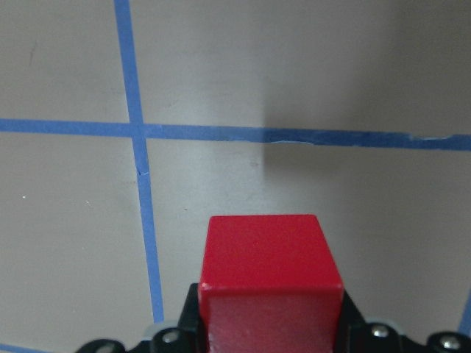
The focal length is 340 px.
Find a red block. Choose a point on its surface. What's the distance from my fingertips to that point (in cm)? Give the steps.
Where the fingertips would meet: at (263, 300), depth ≈ 16.0 cm
Red block: at (270, 290), depth ≈ 11.9 cm
Forward = object depth - fingertip depth = 11.9 - 16.0 = -4.1 cm
Right of the fingertips ≈ -0.1 cm
Down from the fingertips ≈ -1.8 cm
Straight-line distance = √(forward² + right² + down²) = √((-4.1)² + (-0.1)² + (-1.8)²) = 4.5 cm
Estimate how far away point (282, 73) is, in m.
0.206
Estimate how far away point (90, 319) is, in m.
0.317
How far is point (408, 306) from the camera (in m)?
0.251
